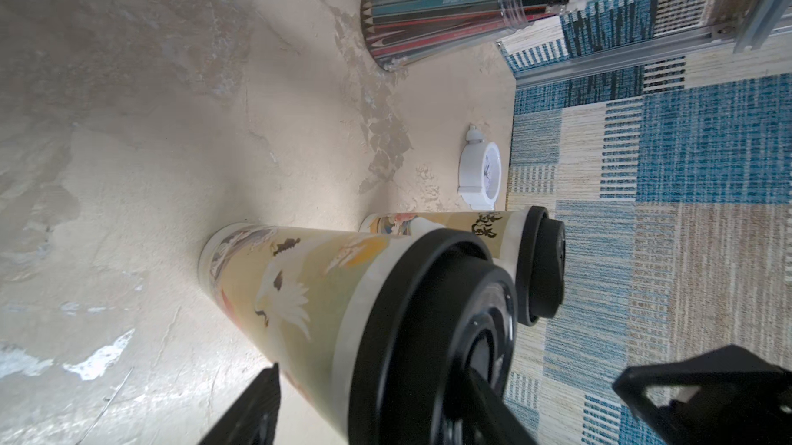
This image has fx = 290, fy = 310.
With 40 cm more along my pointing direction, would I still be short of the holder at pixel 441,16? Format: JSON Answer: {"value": false}
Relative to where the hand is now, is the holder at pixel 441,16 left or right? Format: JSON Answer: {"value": "right"}
